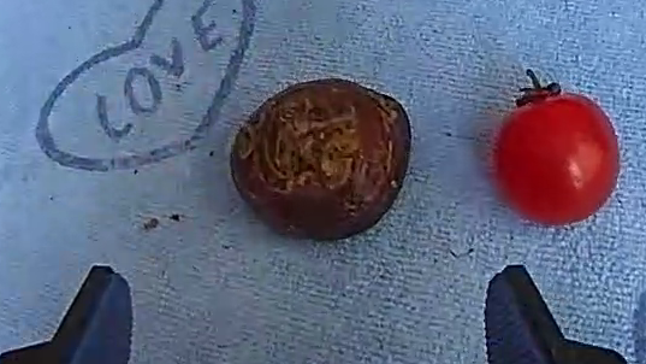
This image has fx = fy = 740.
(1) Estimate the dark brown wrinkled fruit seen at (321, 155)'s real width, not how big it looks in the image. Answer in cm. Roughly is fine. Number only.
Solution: 4
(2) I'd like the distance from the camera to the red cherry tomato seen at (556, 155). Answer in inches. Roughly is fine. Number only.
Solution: 6
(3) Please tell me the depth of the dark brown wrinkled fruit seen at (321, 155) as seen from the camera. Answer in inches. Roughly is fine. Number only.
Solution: 6
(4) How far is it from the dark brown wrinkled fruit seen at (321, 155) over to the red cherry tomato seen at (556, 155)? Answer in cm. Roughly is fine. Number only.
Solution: 5
